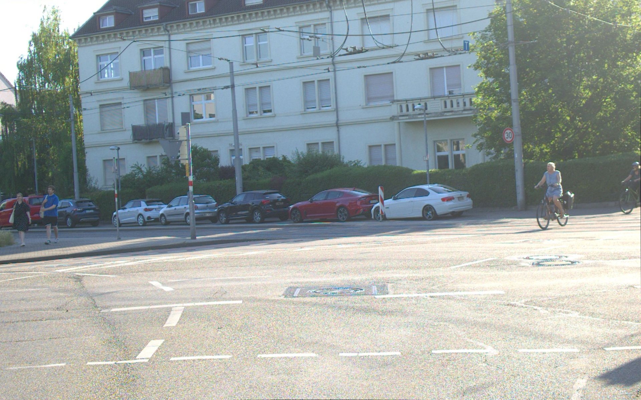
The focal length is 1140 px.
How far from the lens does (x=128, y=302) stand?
46.0ft

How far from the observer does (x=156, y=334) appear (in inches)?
431

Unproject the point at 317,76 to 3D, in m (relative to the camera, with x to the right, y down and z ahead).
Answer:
(-0.04, -7.55, 72.75)

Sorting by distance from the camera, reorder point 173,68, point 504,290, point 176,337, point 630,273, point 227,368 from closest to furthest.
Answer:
point 227,368, point 176,337, point 504,290, point 630,273, point 173,68

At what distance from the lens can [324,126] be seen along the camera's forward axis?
72640 mm

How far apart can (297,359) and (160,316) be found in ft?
11.1

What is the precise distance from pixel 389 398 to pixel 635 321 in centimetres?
415

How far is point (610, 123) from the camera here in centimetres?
4820

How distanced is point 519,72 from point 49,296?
36606 millimetres

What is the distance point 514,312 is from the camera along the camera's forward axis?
11857 mm

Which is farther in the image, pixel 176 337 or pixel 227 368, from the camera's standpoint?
pixel 176 337

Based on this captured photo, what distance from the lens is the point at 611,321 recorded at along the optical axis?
11.1 m

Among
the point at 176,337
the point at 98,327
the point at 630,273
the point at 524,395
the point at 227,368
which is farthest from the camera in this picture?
the point at 630,273

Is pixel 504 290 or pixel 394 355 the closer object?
pixel 394 355

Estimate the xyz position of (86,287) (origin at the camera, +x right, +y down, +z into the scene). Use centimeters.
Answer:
(-330, 129, 1632)

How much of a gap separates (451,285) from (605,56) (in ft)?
118

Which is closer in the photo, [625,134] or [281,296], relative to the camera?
[281,296]

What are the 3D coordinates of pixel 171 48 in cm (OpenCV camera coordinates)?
(-1008, -1009, 7867)

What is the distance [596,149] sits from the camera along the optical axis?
4987 cm

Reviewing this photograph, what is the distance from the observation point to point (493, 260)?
1752 centimetres

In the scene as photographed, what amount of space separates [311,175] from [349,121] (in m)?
16.1

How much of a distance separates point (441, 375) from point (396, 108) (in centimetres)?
6208

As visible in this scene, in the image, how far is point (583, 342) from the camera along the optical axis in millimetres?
9884
